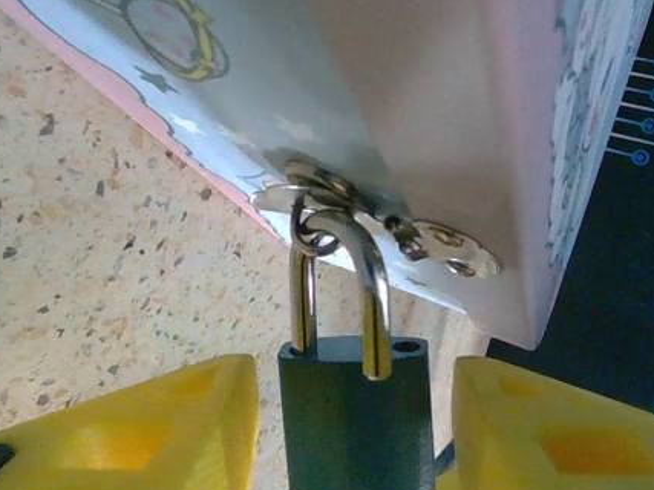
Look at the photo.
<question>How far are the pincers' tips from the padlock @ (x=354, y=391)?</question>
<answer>~1 millimeter</answer>
